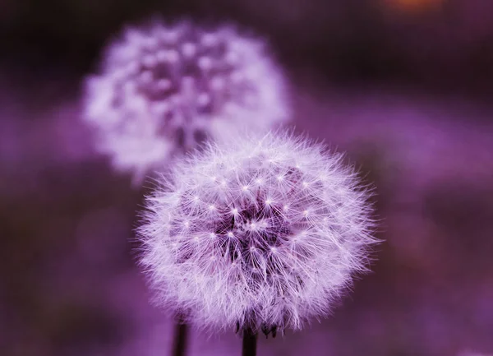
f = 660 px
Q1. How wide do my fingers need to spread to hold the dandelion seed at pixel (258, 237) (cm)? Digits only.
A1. 4.4

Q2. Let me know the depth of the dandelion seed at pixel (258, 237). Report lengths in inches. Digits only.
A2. 4.6

